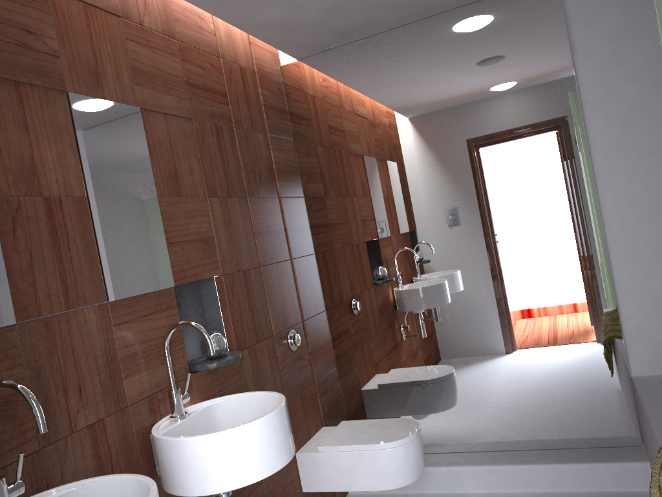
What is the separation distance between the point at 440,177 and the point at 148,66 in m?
1.48

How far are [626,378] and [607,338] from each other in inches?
7.9

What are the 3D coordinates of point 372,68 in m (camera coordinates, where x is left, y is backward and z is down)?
(-0.21, -2.95, -0.93)

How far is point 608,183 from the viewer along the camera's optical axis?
262cm

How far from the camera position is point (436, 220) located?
2.90 m

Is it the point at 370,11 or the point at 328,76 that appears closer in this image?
the point at 370,11

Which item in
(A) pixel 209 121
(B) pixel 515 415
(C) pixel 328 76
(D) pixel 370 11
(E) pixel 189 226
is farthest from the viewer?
(C) pixel 328 76

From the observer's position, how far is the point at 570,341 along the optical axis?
8.90ft

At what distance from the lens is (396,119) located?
293 centimetres

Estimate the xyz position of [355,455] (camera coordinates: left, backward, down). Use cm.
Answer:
(-11, -248, 90)

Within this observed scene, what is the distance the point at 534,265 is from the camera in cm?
274

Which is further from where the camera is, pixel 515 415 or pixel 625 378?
pixel 515 415

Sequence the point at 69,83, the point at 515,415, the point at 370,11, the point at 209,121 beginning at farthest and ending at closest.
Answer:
the point at 515,415 → the point at 370,11 → the point at 209,121 → the point at 69,83

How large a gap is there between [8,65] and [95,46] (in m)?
0.37

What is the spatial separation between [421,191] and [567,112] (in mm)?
759

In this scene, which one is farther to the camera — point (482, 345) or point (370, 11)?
point (482, 345)

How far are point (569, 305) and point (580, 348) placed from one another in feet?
0.68

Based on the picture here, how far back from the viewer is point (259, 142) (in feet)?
9.12

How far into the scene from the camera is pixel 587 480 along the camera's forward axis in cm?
258

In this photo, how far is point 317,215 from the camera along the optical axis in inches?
123

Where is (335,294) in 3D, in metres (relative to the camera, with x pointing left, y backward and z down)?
(-0.02, -3.13, 0.25)

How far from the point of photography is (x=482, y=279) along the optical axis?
9.31 feet

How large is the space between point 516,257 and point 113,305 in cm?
187
